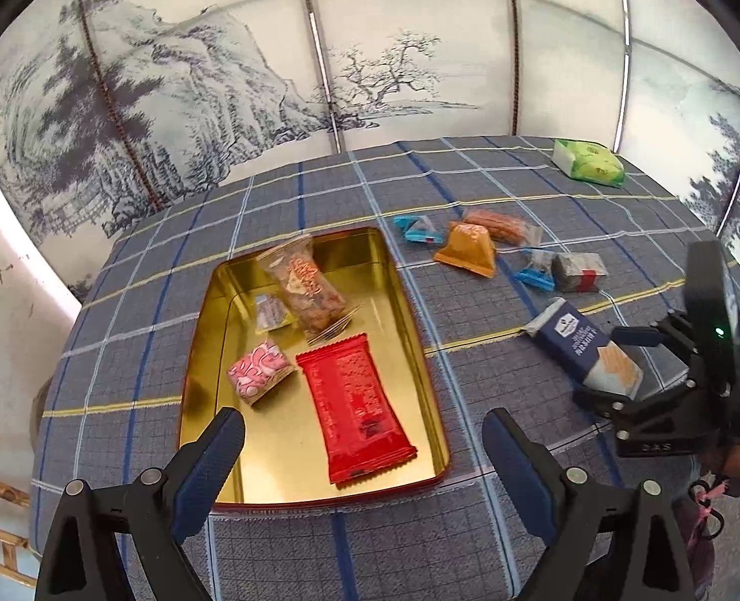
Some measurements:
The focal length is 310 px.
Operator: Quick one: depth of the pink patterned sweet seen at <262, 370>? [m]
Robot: 0.226 m
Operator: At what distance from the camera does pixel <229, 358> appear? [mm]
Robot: 267 mm
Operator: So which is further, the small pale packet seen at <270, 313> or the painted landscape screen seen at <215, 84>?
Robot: the painted landscape screen
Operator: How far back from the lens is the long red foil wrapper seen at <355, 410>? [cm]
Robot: 20.8 cm
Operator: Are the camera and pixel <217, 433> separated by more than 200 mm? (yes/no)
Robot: no
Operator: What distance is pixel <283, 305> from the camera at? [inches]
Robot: 11.0 in
